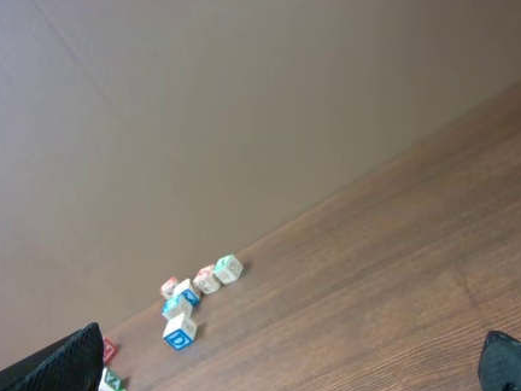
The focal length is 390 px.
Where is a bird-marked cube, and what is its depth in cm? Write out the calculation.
Position in the image: (181, 327)
Edge pixels: (169, 321), (191, 343)
Size in pixels = √((191 - 169)² + (343 - 321)²) = 31 px
True size ≈ 4.3 cm
Depth = focal length · true size / size in pixels = 390 · 4.3 / 31 = 54.1 cm
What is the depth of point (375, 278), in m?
0.41
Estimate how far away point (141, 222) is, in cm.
65.7
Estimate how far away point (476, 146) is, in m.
0.50
